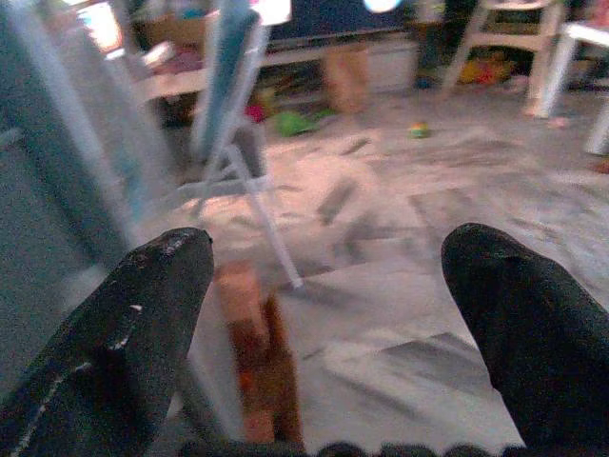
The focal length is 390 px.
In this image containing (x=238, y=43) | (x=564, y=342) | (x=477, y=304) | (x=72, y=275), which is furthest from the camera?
(x=238, y=43)

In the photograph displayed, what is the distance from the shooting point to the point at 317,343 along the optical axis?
1.045m

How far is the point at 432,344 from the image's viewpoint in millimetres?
1017

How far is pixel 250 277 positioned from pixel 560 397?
95.6cm

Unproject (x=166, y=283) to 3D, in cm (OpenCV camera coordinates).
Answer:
(-2.7, 1.1, 7.4)

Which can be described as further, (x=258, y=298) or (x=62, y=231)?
(x=258, y=298)

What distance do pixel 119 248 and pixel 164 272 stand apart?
0.960ft

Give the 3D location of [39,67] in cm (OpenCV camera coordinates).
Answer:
(-17.2, -10.3, 24.7)

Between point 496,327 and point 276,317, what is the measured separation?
0.992m

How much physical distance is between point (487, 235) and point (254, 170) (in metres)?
0.958

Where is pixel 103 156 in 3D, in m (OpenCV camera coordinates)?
(-0.171, -0.060, 0.323)

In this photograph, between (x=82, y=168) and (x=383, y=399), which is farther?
(x=383, y=399)

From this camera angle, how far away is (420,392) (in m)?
0.921

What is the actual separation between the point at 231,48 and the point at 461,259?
92.4 cm

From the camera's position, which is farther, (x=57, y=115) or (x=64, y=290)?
(x=64, y=290)

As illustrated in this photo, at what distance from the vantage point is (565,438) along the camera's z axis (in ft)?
0.213

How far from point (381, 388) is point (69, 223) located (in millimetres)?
825

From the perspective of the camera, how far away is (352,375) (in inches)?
38.00

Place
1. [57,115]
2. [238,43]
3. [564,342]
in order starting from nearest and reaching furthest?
[564,342] → [57,115] → [238,43]

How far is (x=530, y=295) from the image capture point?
0.070 metres

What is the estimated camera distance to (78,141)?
0.282m

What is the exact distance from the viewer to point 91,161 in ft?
0.977

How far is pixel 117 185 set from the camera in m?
0.340
